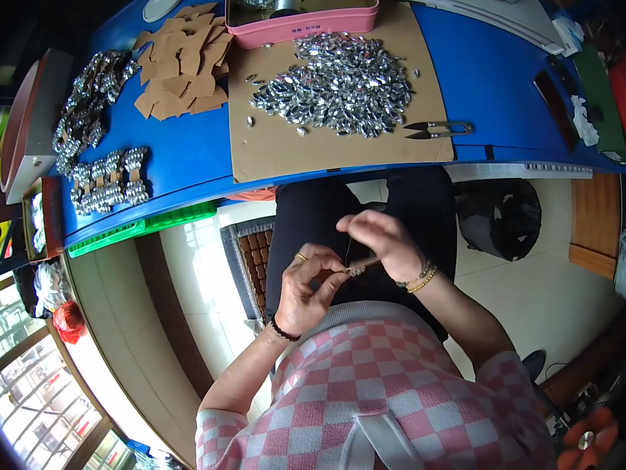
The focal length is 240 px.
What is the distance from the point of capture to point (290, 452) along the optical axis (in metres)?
0.136

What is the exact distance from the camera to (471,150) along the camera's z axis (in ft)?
0.869

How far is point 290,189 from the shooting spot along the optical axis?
44.3cm

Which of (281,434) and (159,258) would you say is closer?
(281,434)

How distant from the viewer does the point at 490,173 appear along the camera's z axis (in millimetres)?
488

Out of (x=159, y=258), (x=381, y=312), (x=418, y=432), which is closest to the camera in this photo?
(x=418, y=432)

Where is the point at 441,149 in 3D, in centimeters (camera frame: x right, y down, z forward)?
(16.7, -11.4, 26.8)

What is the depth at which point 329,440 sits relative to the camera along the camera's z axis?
145 mm

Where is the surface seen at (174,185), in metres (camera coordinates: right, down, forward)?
(-0.200, -0.073, 0.301)

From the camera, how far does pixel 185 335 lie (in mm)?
1084

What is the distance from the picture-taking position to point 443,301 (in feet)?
0.868

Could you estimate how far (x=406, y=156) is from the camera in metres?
0.273

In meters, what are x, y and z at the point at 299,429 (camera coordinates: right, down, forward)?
(-0.013, 0.161, 0.151)

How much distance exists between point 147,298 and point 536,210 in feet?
6.005

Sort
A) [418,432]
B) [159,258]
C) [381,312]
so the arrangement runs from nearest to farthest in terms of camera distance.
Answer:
[418,432] < [381,312] < [159,258]

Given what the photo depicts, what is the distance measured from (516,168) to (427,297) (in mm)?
406

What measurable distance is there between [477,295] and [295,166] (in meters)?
1.667

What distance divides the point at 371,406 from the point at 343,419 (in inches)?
1.02

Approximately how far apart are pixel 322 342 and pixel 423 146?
0.294 metres

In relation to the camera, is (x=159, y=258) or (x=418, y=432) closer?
(x=418, y=432)

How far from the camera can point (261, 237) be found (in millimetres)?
473

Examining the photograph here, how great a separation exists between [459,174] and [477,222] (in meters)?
0.171
